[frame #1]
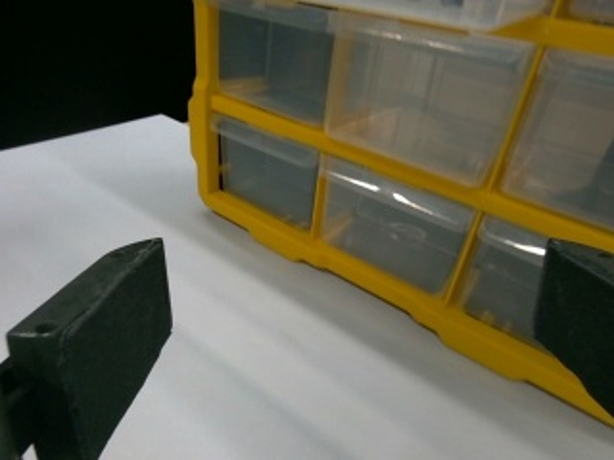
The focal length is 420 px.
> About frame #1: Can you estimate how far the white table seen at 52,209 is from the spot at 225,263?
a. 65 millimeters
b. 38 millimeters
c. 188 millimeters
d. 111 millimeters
c
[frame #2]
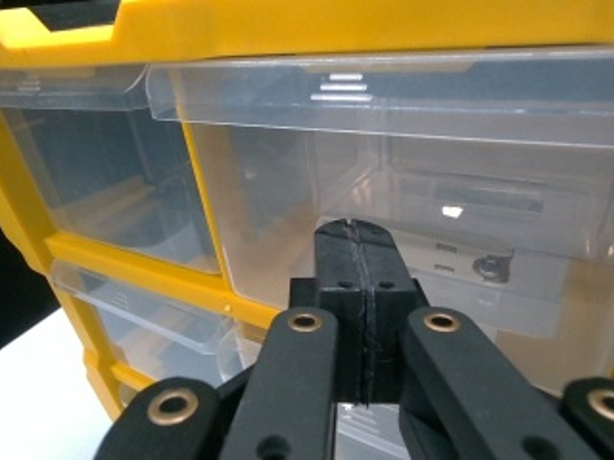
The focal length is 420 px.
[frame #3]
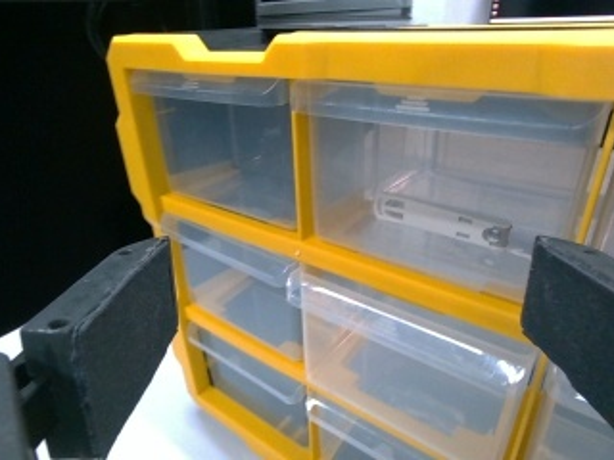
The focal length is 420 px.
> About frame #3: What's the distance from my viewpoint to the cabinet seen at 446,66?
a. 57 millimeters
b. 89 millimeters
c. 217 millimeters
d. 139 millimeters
d
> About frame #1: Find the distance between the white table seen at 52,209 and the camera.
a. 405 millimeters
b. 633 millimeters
a
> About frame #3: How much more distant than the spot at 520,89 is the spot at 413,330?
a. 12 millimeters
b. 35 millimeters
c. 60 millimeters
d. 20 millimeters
c
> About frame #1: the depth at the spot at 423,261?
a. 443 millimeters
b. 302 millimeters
b
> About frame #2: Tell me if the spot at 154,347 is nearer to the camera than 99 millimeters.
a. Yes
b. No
b
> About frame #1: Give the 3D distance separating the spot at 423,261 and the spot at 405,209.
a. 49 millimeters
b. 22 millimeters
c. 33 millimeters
a
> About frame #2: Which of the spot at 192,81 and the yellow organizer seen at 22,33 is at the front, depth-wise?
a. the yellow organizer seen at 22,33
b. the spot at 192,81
b
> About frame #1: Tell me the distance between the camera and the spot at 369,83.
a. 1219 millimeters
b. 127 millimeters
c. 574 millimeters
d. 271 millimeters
d
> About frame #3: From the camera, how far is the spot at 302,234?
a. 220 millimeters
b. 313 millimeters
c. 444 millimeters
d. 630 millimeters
a
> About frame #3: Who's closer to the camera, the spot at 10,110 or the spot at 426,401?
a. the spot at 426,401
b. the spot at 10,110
a
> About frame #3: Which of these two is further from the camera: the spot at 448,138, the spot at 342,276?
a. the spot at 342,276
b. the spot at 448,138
a
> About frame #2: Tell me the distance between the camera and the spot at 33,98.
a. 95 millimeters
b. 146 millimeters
b
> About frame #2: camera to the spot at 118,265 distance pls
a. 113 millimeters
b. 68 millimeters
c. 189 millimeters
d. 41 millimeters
c
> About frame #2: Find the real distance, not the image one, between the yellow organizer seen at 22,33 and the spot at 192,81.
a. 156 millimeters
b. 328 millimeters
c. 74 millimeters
c
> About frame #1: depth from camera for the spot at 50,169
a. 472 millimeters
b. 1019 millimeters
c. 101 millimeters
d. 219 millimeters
a
